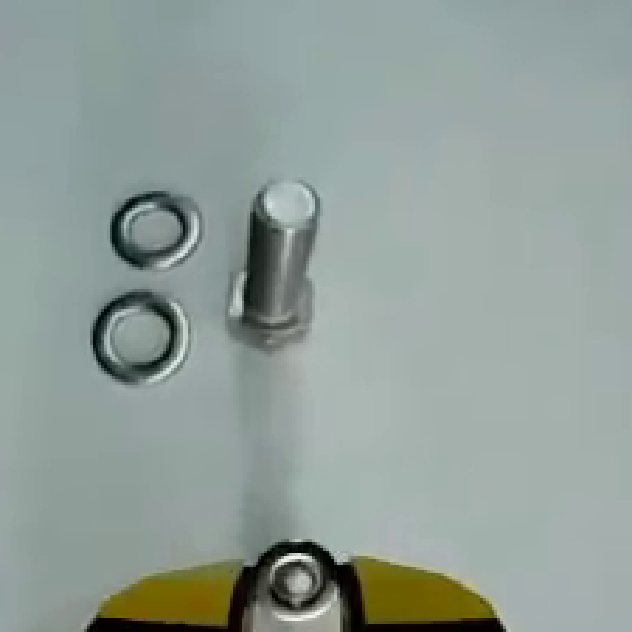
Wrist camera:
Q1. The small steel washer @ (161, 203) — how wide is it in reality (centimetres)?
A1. 3.6 cm.

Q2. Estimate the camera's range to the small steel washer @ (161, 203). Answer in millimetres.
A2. 238 mm.

